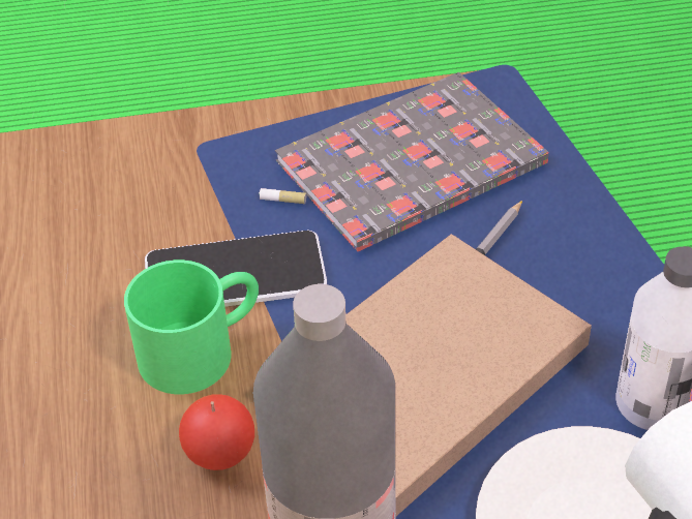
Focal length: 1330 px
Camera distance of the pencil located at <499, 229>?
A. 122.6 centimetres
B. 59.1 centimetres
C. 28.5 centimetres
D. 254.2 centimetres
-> A.
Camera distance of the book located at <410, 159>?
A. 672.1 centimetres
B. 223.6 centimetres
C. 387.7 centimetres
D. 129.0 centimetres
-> D.
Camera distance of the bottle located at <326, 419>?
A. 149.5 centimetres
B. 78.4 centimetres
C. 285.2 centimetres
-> B.
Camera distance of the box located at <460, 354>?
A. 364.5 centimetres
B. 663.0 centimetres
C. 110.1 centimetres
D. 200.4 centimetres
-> C.
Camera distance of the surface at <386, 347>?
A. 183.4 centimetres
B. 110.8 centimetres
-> B.
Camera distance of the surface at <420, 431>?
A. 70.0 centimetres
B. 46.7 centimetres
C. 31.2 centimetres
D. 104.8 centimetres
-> D.
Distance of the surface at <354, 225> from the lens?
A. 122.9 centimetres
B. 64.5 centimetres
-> A.
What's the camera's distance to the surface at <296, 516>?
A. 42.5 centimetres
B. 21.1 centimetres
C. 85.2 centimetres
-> C.
